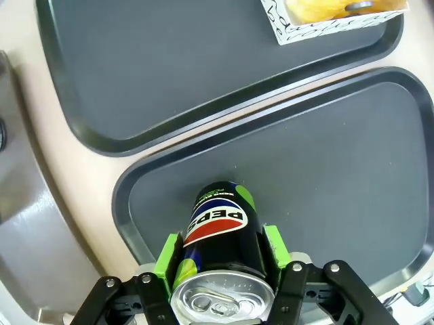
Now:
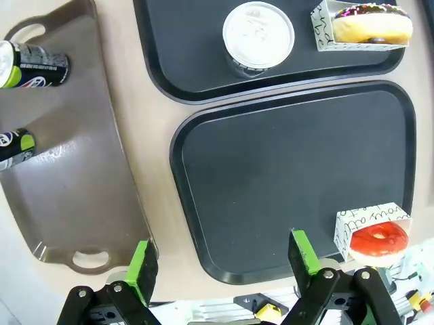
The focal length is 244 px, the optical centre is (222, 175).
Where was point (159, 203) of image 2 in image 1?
[124, 269]
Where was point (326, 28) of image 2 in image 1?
[278, 8]
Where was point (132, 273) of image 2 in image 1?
on the gripper
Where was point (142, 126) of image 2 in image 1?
[82, 188]
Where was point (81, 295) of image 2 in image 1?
on the gripper
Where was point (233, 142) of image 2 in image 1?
[188, 193]
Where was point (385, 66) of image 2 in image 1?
[382, 45]
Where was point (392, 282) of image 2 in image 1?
[425, 289]
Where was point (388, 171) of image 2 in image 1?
[407, 189]
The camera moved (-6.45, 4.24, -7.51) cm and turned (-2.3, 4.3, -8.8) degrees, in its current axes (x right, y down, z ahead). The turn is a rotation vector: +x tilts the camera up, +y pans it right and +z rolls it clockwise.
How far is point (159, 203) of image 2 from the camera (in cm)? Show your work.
Match in image 1: (124, 269)
Lens distortion: too large to triangulate
Depth ≈ 33.3 cm
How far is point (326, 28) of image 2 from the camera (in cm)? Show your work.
Match in image 1: (278, 8)
Lens distortion: too large to triangulate
Depth ≈ 20.7 cm
